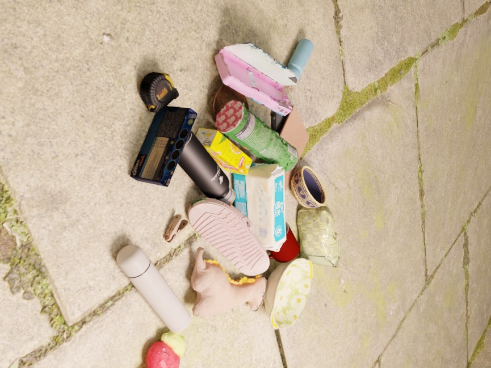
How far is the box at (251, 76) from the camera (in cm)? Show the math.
Endpoints: (214, 56), (289, 99)
Actual size: about 18.7 cm
Size in pixels = sqrt((289 - 214)^2 + (99 - 56)^2) = 86 px
Focal length: about 520 px
Depth = focal length * actual size / size in pixels = 520 * 18.7 / 86 = 113.1 cm
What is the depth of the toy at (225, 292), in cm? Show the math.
Endpoints: (190, 281), (266, 281)
Actual size: about 17.4 cm
Size in pixels = 266 - 190 = 76 px
Depth = focal length * actual size / size in pixels = 520 * 17.4 / 76 = 119.1 cm
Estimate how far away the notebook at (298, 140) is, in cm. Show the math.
Endpoints: (271, 111), (289, 184)
Actual size: about 18.7 cm
Size in pixels = sqrt((289 - 271)^2 + (184 - 111)^2) = 75 px
Depth = focal length * actual size / size in pixels = 520 * 18.7 / 75 = 129.7 cm
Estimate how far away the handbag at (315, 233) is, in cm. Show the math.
Endpoints: (316, 207), (323, 265)
Actual size: about 16.0 cm
Size in pixels = sqrt((323 - 316)^2 + (265 - 207)^2) = 58 px
Depth = focal length * actual size / size in pixels = 520 * 16.0 / 58 = 143.4 cm
